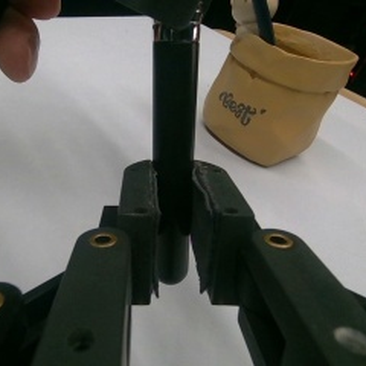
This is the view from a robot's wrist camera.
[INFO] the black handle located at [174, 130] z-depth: 8 cm
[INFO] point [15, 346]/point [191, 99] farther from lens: point [191, 99]
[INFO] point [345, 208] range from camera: 23 cm
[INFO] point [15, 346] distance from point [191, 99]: 6 cm
